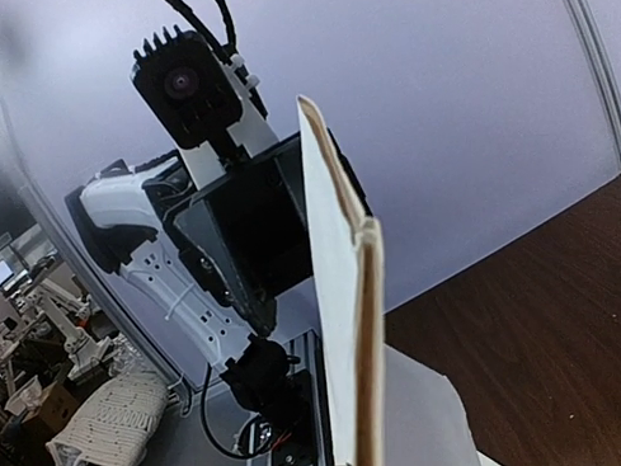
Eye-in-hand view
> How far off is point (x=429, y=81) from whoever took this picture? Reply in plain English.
65.1 cm from the camera.
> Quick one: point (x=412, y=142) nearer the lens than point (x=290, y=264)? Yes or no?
No.
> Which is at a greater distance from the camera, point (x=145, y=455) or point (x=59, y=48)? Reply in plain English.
Looks like point (x=145, y=455).
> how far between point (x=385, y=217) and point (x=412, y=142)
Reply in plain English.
I get 13.4 cm.
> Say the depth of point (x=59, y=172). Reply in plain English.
About 66.0 cm.
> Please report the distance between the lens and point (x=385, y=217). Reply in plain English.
Looks like 71.9 cm.
